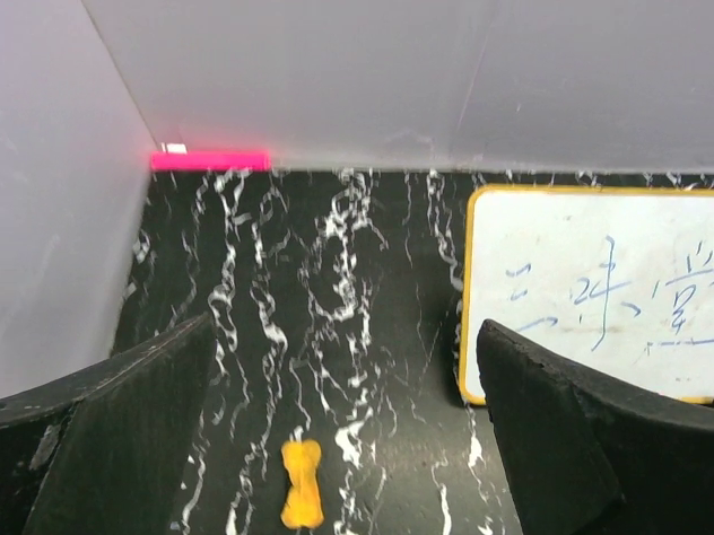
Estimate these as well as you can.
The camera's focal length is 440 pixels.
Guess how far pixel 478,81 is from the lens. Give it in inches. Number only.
19.9
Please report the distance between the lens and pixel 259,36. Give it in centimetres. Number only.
45.6
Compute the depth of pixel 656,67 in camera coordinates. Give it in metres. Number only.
0.488
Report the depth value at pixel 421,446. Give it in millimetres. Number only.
439
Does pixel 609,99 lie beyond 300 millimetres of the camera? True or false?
True.
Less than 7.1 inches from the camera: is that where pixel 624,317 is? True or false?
False.
